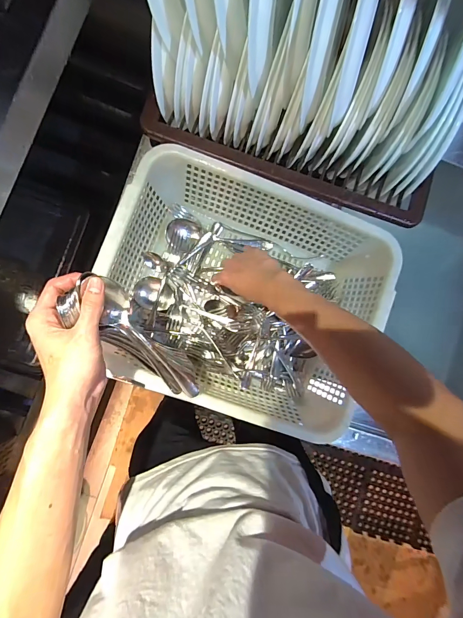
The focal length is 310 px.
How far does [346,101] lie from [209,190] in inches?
9.27

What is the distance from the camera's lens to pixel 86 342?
0.989ft

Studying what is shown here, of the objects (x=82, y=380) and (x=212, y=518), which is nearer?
(x=82, y=380)

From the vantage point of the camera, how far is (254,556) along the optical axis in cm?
29.1

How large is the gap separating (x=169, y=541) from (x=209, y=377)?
0.254 m

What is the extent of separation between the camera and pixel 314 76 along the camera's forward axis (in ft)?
1.232

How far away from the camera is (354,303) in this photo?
0.554m

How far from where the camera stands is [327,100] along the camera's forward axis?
1.340 ft

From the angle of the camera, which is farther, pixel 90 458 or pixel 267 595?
pixel 90 458

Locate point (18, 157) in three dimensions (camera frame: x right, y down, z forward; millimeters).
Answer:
(-216, -154, 320)

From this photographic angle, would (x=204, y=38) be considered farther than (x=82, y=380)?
Yes

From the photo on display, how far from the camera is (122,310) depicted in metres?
0.339

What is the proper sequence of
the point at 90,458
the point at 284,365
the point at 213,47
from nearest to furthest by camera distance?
the point at 213,47 → the point at 284,365 → the point at 90,458

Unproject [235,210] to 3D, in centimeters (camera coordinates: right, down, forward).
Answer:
(0.7, -17.5, 56.3)

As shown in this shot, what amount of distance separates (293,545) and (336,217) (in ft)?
1.445

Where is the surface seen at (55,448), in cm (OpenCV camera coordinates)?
(-16.3, 12.8, 29.1)

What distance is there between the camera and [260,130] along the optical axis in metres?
0.468

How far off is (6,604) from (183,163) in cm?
52.9

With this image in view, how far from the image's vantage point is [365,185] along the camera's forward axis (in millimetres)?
507

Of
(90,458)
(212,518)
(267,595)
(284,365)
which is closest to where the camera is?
(267,595)

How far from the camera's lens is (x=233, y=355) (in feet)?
1.867

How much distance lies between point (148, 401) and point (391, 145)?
122.9 cm

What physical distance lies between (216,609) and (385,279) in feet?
1.494
